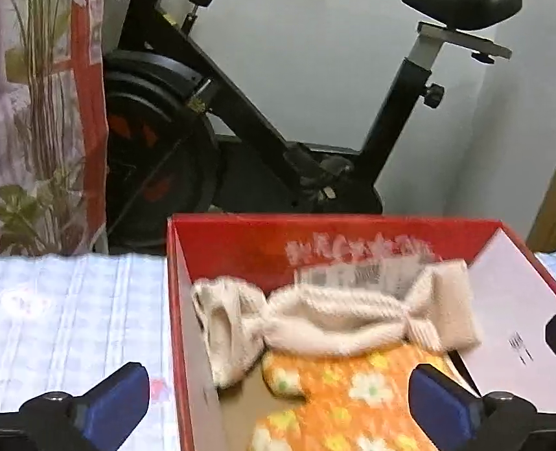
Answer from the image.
Q1. does the cream knitted cloth located at (339, 323) sit further than 100 centimetres away from the lens
Reply YES or NO.
A1. NO

Q2. Pick the farther one: the exercise bike located at (240, 112) or the surface at (139, 252).
A2. The surface at (139, 252)

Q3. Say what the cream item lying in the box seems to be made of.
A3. It seems to be made of a soft knitted or woven fabric.

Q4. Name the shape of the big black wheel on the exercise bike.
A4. round, like a disc

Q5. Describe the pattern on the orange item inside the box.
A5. white and yellow flowers

Q6. Could you estimate how much farther the pale blue checked cloth located at (28, 323) is from the camera than the red cardboard box located at (175, 336), in cm? Round it. Write numbers in words.
A6. Fifteen centimetres

